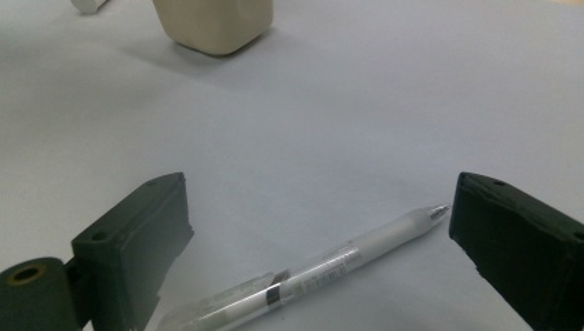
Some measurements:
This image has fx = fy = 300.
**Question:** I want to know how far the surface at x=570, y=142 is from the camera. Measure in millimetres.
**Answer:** The surface at x=570, y=142 sits about 176 mm away.

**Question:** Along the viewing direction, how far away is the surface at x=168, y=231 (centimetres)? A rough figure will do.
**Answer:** Around 8 cm.

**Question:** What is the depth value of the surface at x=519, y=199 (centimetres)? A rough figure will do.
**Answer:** It's 7 cm away.

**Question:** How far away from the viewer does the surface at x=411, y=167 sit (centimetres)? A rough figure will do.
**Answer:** Maybe 17 cm.

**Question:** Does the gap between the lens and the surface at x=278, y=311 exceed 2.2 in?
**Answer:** yes

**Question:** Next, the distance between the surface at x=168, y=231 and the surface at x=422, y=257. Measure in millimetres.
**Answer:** roughly 110 mm

